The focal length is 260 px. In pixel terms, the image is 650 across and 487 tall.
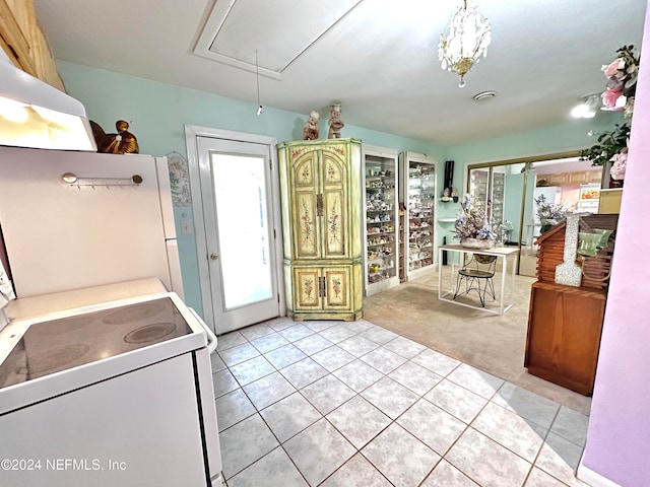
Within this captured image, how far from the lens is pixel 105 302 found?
3.77ft

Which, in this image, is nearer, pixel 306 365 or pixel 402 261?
pixel 306 365

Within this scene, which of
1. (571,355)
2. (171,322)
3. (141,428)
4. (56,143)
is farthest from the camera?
(571,355)

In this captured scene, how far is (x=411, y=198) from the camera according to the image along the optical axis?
4.58 meters

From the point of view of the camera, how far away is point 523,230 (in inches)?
195

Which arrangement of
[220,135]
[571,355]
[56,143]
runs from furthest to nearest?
[220,135] > [571,355] > [56,143]

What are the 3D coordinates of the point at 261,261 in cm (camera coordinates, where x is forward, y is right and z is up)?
(298, -73, -20)

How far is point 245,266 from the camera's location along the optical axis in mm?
2871

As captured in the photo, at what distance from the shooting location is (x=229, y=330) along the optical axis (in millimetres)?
2768

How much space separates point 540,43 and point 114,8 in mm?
2652

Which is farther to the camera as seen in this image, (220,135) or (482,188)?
(482,188)

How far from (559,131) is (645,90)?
12.3ft

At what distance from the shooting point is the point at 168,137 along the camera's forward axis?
89.5 inches

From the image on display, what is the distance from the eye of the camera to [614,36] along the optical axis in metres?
1.72

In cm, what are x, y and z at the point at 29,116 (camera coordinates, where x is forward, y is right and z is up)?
(104, -118, 51)

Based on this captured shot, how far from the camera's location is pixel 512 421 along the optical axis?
1551 millimetres

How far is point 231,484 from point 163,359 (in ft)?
3.19

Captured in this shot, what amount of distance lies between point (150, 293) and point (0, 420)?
74cm

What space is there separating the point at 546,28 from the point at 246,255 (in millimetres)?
2979

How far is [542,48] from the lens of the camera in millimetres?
1849

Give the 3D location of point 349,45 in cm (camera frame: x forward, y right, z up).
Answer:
(176, 17, 134)

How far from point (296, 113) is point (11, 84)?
2.67 m

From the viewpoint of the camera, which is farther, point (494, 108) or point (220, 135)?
point (494, 108)
